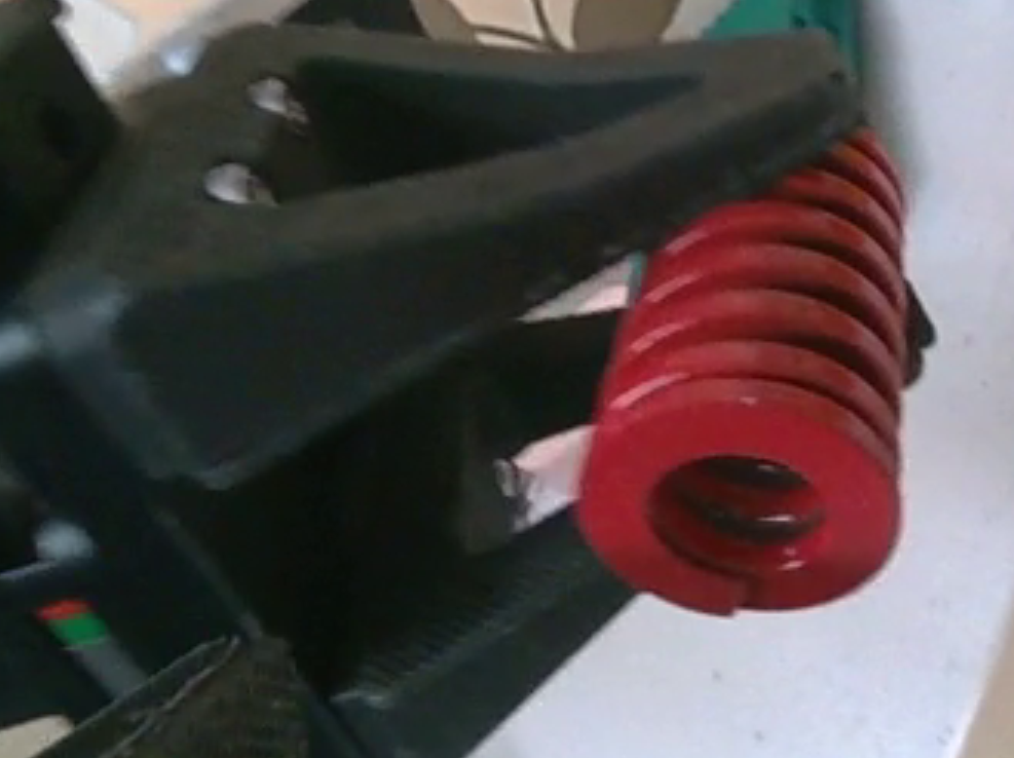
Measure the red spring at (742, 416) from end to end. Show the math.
Real size ~ 4.3 cm
Opposite edges: (735, 609), (751, 203)
Size in the image = sqrt((751 - 735)**2 + (609 - 203)**2) = 406 px
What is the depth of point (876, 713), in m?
0.340
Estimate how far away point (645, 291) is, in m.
0.126
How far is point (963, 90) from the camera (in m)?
0.490
